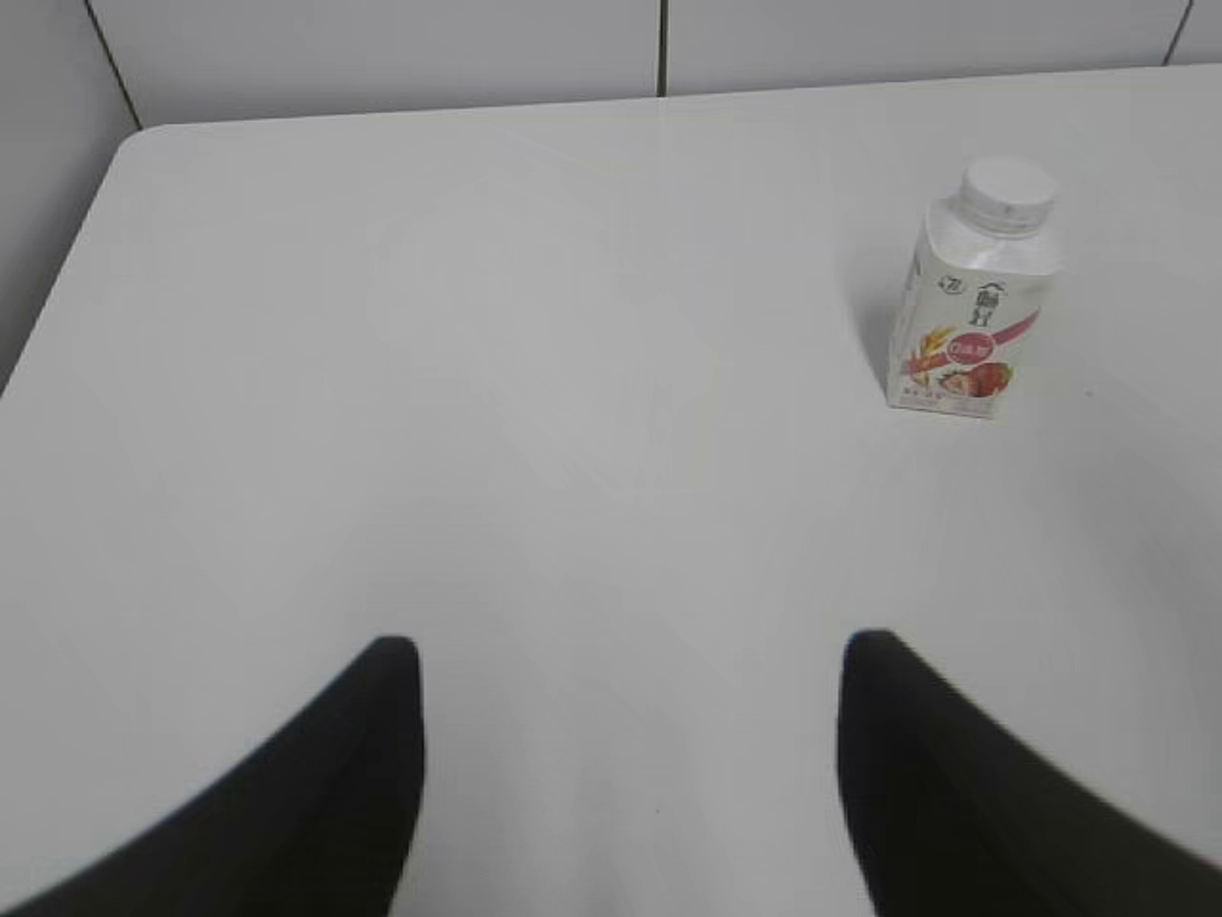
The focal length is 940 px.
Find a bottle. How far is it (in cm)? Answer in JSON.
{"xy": [986, 262], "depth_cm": 37.3}
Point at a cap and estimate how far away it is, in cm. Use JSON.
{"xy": [1007, 195], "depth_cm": 37.1}
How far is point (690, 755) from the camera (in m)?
0.319
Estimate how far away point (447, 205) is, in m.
0.538
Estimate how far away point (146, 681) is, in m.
0.343
